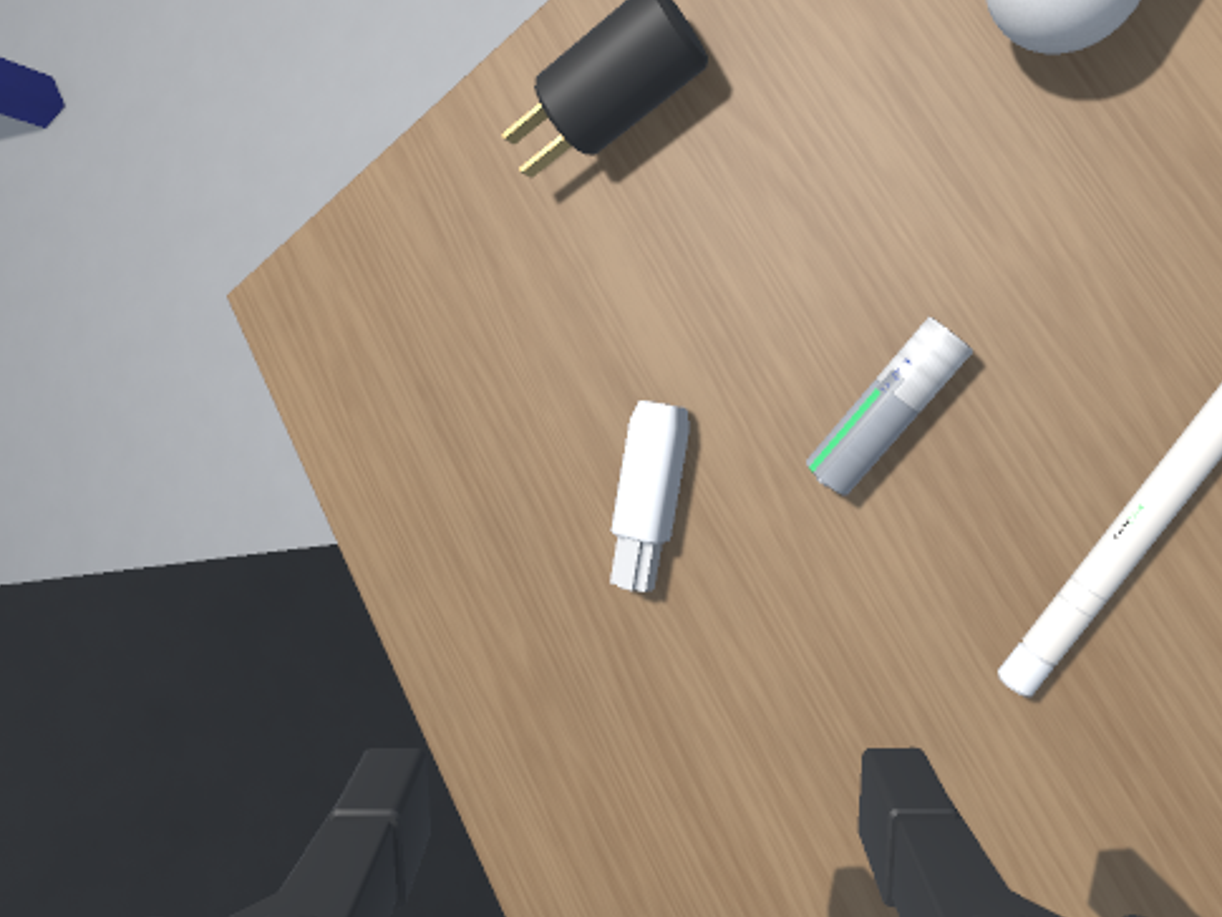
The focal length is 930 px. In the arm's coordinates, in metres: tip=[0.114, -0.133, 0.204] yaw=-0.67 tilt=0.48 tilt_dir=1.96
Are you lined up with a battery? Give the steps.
Battery: at (888, 406)
Spot straight below the gripper: (832, 641)
Error right in the picture ≈ 0.017 m
Error up in the picture ≈ 0.065 m
Picture right, in the arm's axes = (cos(yaw), sin(yaw)) = (cos(-0.67), sin(-0.67)) = (0.784, -0.621)
Picture up, in the arm's axes = (-sin(yaw), cos(yaw)) = (0.621, 0.784)
Move = error right * picture right + error up * picture up = 0.017 * (0.784, -0.621) + 0.065 * (0.621, 0.784) = (0.054, 0.040) m
Goal = tip + move = (0.114, -0.133) + (0.054, 0.040) = (0.168, -0.093) m
Length of the move = sqrt(0.054^2 + 0.040^2) = 0.067 m
Lined up (within 0.02 m)? 0.067 >= 0.02, so no
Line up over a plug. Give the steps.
Plug: at (648, 492)
Spot straight below the gripper: (832, 641)
Error right in the picture ≈ -0.049 m
Error up in the picture ≈ 0.041 m
Picture right, in the arm's axes = (cos(yaw), sin(yaw)) = (cos(-0.67), sin(-0.67)) = (0.784, -0.621)
Picture up, in the arm's axes = (-sin(yaw), cos(yaw)) = (0.621, 0.784)
Move = error right * picture right + error up * picture up = -0.049 * (0.784, -0.621) + 0.041 * (0.621, 0.784) = (-0.013, 0.063) m
Goal = tip + move = (0.114, -0.133) + (-0.013, 0.063) = (0.101, -0.070) m
Length of the move = sqrt((-0.013)^2 + 0.063^2) = 0.064 m
Lined up before moving (within 0.02 m)? 0.064 >= 0.02, so no
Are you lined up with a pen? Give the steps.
Pen: at (1152, 507)
Spot straight below the gripper: (832, 641)
Error right in the picture ≈ 0.078 m
Error up in the picture ≈ 0.040 m
Picture right, in the arm's axes = (cos(yaw), sin(yaw)) = (cos(-0.67), sin(-0.67)) = (0.784, -0.621)
Picture up, in the arm's axes = (-sin(yaw), cos(yaw)) = (0.621, 0.784)
Move = error right * picture right + error up * picture up = 0.078 * (0.784, -0.621) + 0.040 * (0.621, 0.784) = (0.086, -0.017) m
Goal = tip + move = (0.114, -0.133) + (0.086, -0.017) = (0.200, -0.150) m
Length of the move = sqrt(0.086^2 + (-0.017)^2) = 0.088 m
Lined up (within 0.02 m)? 0.088 >= 0.02, so no
